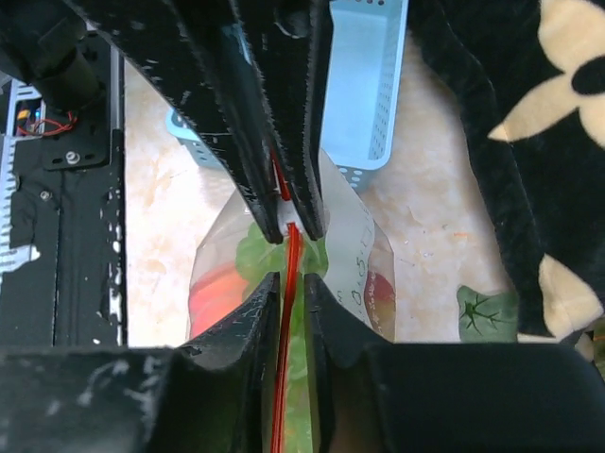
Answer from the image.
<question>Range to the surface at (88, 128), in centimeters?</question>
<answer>42.1</answer>
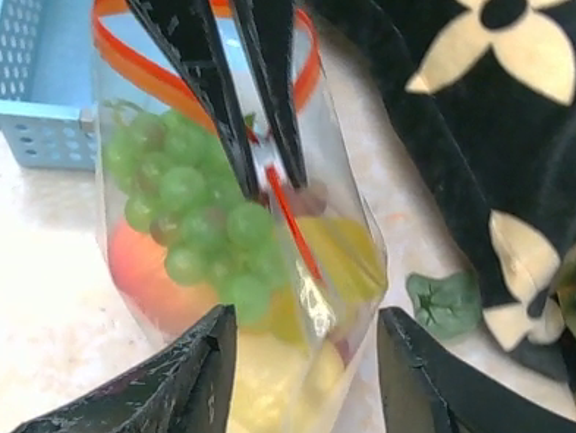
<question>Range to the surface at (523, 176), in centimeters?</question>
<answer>39.5</answer>
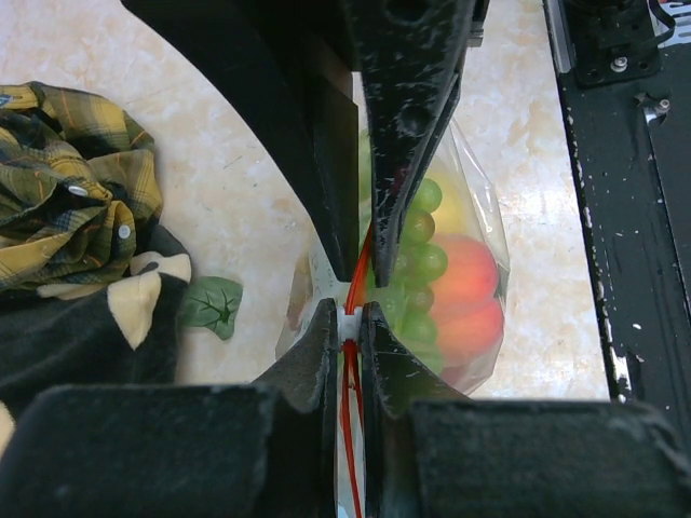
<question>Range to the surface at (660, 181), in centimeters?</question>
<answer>35.6</answer>
